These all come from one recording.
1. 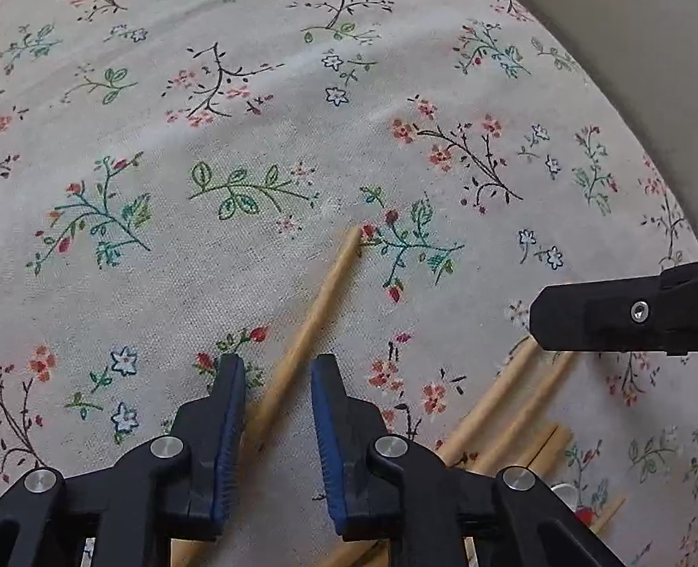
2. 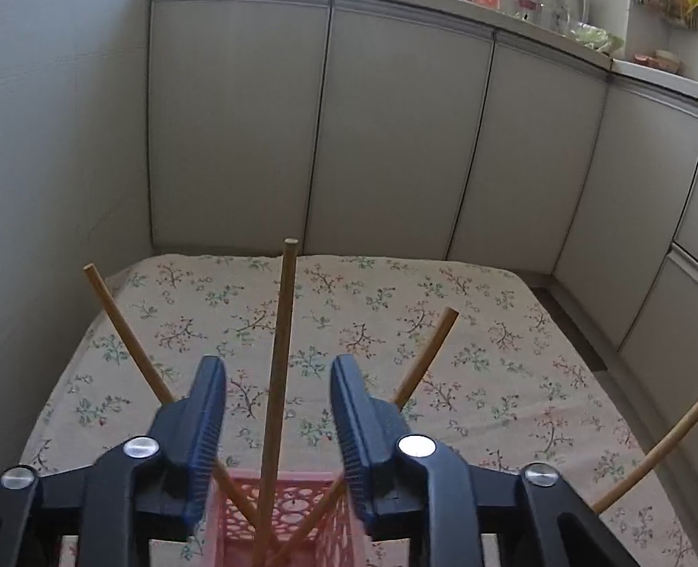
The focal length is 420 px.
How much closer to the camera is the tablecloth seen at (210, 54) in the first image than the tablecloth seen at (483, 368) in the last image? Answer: 31.6 cm
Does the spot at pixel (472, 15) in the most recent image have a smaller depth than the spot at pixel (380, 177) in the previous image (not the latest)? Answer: no
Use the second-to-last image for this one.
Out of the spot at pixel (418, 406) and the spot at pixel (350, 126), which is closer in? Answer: the spot at pixel (418, 406)
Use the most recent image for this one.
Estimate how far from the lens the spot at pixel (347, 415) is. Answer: 9.7 cm
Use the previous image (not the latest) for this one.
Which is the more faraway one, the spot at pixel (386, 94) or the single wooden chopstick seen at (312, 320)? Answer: the spot at pixel (386, 94)
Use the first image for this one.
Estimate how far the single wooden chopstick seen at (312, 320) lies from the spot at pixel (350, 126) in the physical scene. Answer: 8.0 cm
